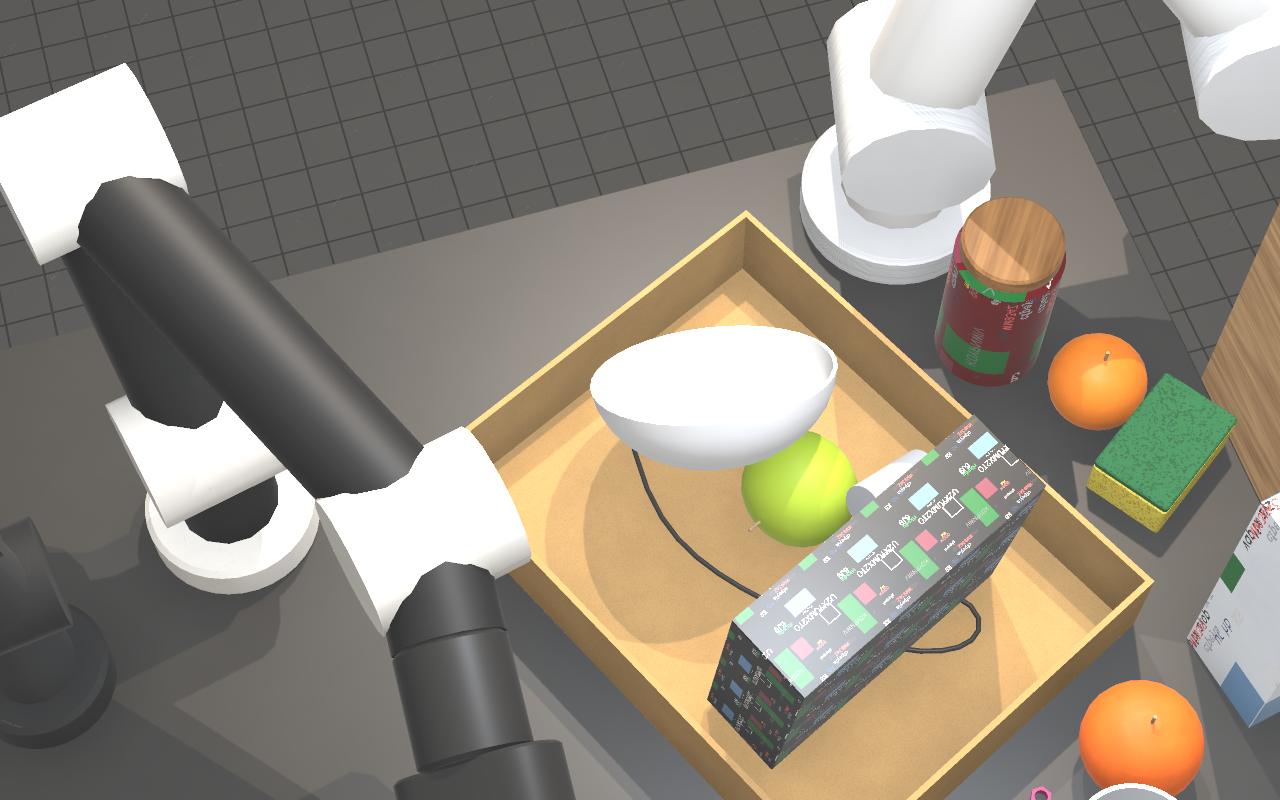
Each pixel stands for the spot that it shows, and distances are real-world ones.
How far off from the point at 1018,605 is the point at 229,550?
55.4cm

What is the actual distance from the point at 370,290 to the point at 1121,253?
574 mm

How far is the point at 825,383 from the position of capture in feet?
4.96

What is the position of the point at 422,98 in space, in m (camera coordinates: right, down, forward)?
(-0.275, -0.381, 2.852)

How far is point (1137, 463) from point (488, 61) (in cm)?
147.1

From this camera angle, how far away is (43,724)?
1515 millimetres

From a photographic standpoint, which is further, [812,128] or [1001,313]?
[812,128]

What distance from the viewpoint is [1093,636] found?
1.50 metres

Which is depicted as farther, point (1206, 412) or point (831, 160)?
point (831, 160)

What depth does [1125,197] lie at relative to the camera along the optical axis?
2.78 meters

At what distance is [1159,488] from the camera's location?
5.210 ft

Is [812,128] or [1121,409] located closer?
[1121,409]

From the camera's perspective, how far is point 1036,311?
158.0cm

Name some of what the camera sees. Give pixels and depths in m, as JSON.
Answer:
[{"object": "bowl", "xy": [715, 392], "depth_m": 1.620}, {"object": "jar", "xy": [1000, 291], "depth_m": 1.558}]

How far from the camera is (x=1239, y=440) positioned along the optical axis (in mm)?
2385

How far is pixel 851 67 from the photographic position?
5.269 feet

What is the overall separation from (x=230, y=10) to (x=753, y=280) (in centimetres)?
141.4

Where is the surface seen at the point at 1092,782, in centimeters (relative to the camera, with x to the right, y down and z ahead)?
(30.6, 25.9, 152.9)
